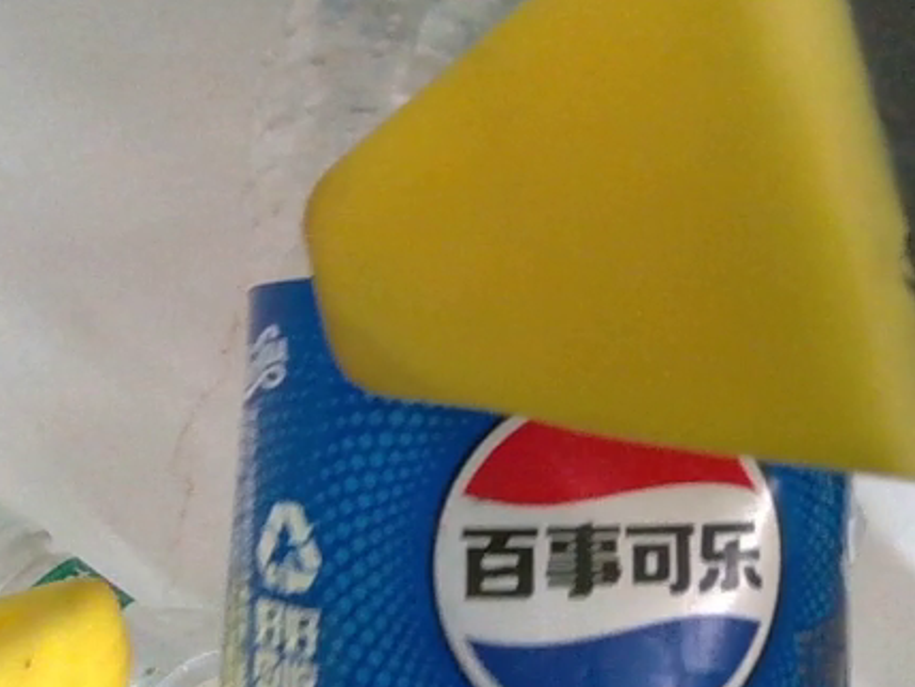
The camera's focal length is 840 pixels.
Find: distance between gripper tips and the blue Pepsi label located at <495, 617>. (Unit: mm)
34 millimetres.
